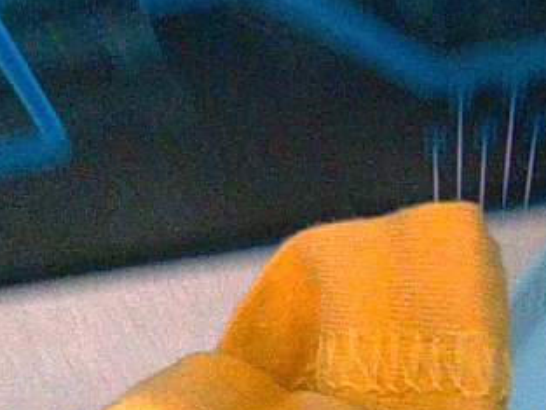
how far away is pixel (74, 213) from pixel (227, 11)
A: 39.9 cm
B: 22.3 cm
B
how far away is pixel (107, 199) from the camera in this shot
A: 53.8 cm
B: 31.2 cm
A
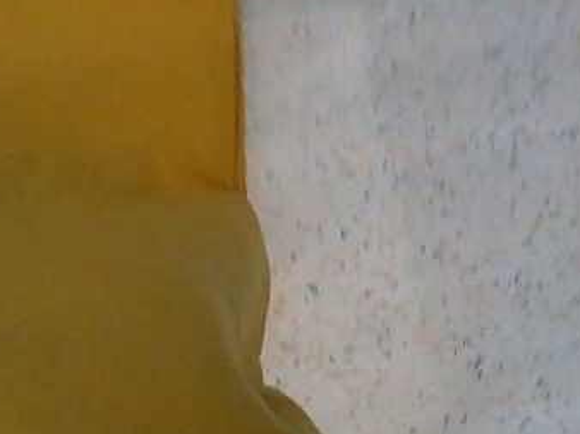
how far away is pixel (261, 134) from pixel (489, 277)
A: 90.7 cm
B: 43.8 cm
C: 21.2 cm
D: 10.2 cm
D
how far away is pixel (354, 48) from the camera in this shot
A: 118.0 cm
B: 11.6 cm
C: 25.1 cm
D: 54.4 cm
C
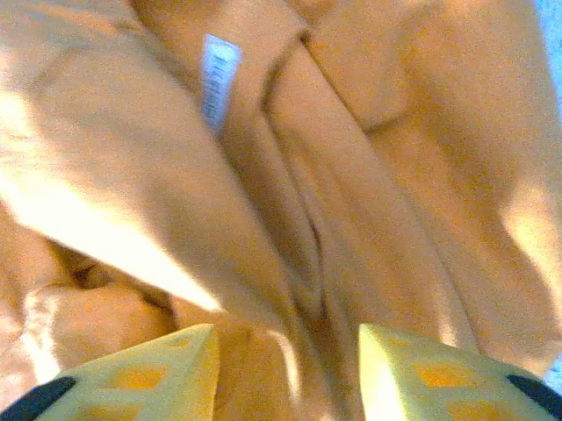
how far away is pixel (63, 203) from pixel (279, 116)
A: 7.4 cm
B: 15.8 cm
A
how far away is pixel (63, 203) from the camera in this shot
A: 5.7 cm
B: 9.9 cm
B
